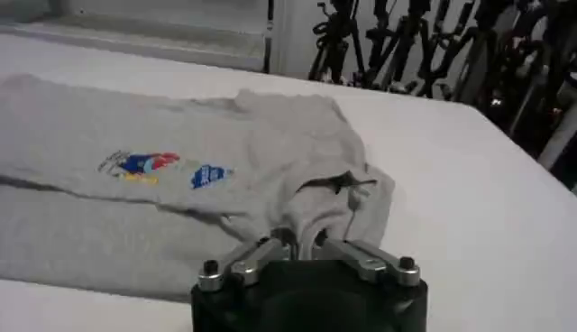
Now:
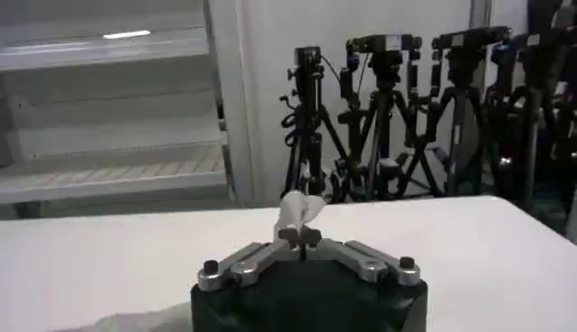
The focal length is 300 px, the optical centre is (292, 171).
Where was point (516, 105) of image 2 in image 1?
[527, 57]
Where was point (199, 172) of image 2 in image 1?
[238, 55]
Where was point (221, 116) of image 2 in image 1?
[271, 5]
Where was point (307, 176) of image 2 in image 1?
[327, 80]
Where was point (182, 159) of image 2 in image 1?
[221, 42]
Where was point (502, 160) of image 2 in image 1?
[494, 101]
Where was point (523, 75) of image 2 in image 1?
[543, 29]
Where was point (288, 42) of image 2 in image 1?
out of view
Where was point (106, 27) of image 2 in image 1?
out of view
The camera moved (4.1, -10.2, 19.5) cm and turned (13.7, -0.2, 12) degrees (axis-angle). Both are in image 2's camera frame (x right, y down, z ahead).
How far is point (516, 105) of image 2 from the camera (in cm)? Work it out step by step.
In image 1: (527, 57)
Lens distortion: small
Without the rotation = (527, 57) rotated by (-13.7, 0.2, -12) degrees = (491, 91)
Disparity in x = 491 - 516 = -25 px
Pixels from centre = 491 - 292 = 199 px
Depth = (focal length * move right - pixels from centre * move ahead) / disparity = (300 * 4.1 - 199 * 19.5) / (-25) = (1230 - 3880.5) / (-25) = -2650.5 / (-25) = 106.0 cm
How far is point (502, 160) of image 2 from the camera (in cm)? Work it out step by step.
In image 1: (494, 101)
Lens distortion: small
Without the rotation = (494, 101) rotated by (-13.7, 0.2, -12) degrees = (476, 135)
Disparity in x = 476 - 502 = -26 px
Pixels from centre = 476 - 292 = 184 px
Depth = (focal length * move right - pixels from centre * move ahead) / disparity = (300 * 4.1 - 184 * 19.5) / (-26) = (1230 - 3588) / (-26) = -2358 / (-26) = 90.7 cm
